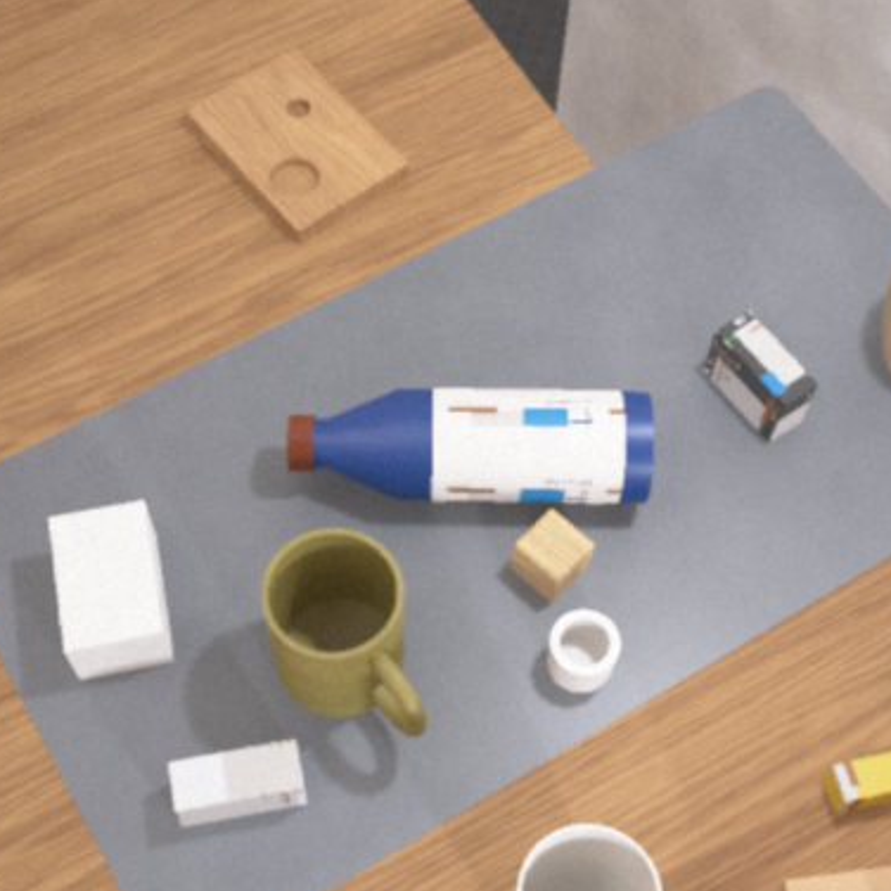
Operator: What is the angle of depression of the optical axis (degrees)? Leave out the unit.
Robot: 61
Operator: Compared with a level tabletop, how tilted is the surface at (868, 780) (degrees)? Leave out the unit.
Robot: 1
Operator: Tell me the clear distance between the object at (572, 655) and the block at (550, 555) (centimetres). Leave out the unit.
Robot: 1.8
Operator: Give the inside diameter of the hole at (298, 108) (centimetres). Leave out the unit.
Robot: 1.6
